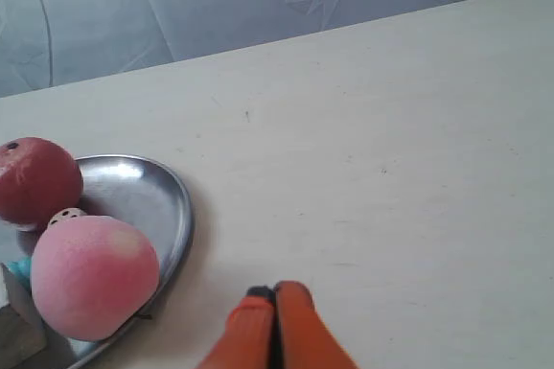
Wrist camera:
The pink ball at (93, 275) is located 18.0 cm from the end effector's fingertips.
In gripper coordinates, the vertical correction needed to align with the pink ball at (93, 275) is 6.4 cm down.
